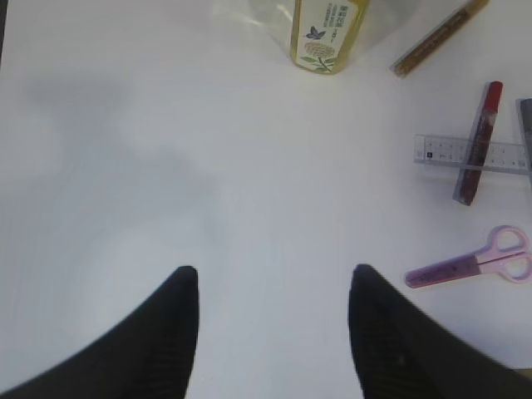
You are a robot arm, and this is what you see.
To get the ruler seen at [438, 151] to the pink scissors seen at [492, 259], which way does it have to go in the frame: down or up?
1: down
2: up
1: down
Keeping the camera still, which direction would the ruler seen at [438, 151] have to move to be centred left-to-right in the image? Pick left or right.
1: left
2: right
1: left
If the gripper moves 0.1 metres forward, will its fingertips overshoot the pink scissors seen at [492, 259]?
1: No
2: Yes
1: No
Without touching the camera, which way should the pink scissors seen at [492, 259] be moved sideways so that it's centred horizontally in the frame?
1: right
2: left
2: left
